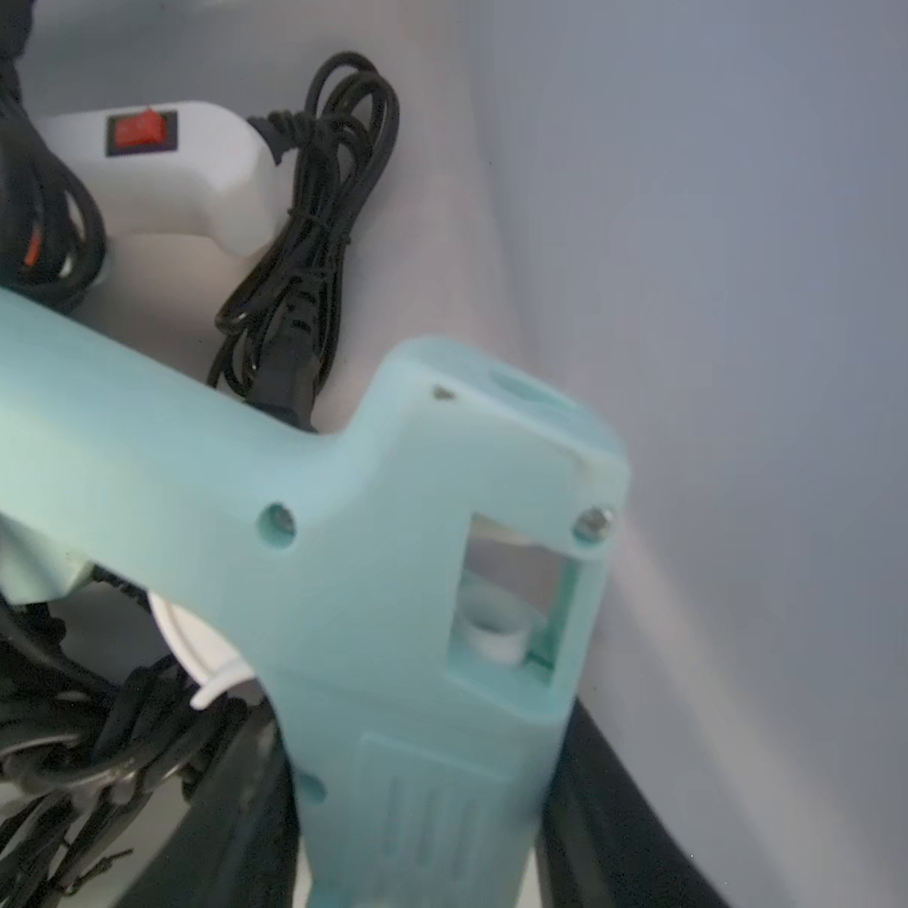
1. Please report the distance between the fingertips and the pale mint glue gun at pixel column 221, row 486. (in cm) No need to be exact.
6
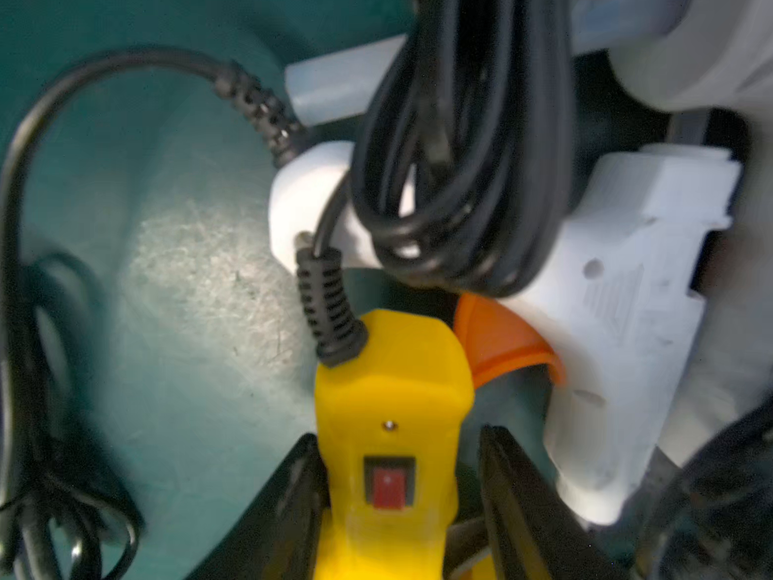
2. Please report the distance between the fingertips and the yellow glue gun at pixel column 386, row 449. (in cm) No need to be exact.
3
